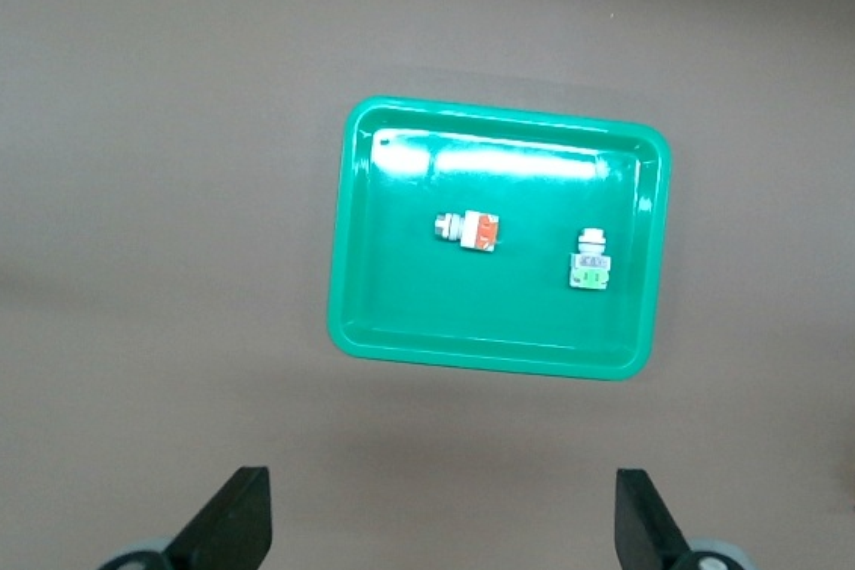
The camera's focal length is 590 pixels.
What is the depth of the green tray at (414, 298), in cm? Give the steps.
Actual size ≈ 33.2 cm
Edges: (337, 224), (660, 254)
Size in the image = √((660 − 337)² + (254 − 224)²) = 324 px
Distance from the camera = focal length × actual size ÷ size in the image = 590 × 33.2 ÷ 324 = 60.5 cm
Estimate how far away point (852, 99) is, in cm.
63.2
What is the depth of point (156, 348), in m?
0.614
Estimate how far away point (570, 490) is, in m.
0.636
